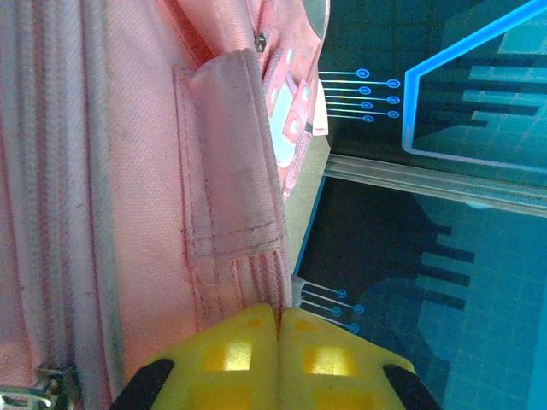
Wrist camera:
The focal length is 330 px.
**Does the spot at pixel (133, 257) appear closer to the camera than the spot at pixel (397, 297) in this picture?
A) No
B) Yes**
B) Yes

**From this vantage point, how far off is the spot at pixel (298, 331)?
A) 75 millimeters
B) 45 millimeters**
A) 75 millimeters

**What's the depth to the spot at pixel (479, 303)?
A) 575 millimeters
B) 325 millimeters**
A) 575 millimeters

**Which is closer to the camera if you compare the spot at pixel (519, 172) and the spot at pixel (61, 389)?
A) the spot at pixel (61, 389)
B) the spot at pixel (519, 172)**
A) the spot at pixel (61, 389)

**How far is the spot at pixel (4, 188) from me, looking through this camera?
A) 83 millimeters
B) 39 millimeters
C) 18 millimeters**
A) 83 millimeters

